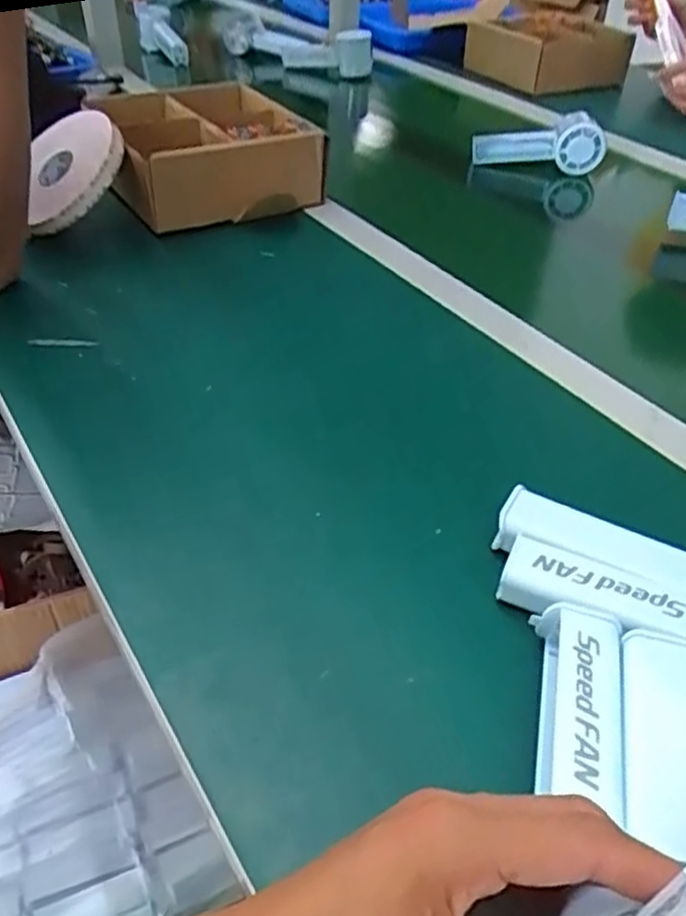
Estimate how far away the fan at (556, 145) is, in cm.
88.6
